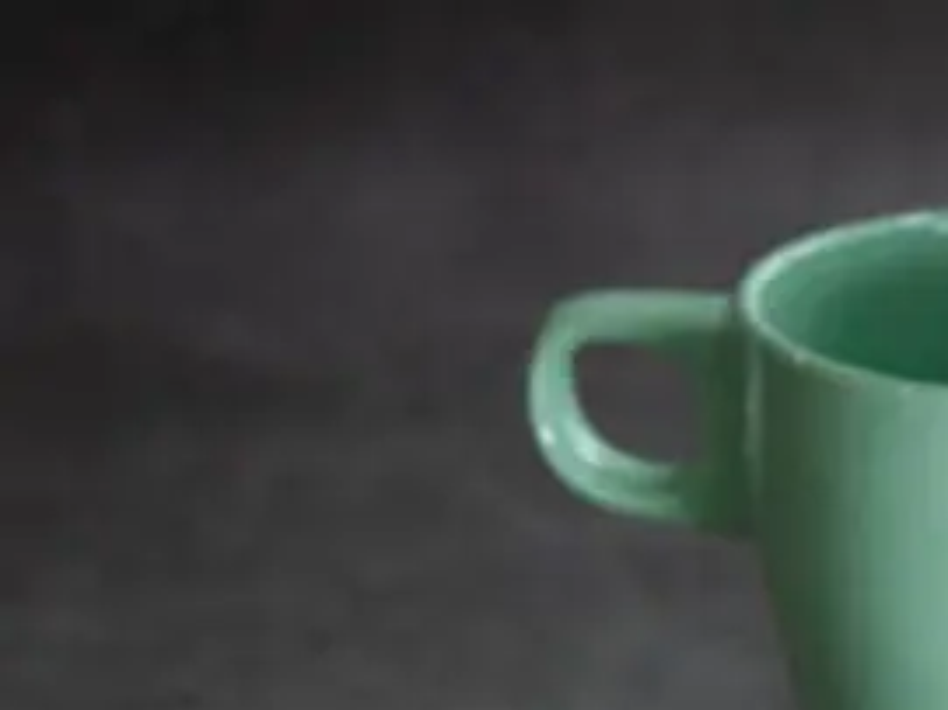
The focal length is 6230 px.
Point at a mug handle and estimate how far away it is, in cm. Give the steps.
Position in the image: (610, 463)
Edge pixels: (589, 292), (718, 533)
Size in the image = sqrt((718 - 589)^2 + (533 - 292)^2) = 273 px
Actual size: about 4.0 cm
Distance = focal length * actual size / size in the image = 6230 * 4.0 / 273 = 91.3 cm
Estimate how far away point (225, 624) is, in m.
1.082
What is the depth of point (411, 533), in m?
1.136
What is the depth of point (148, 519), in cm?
113.7
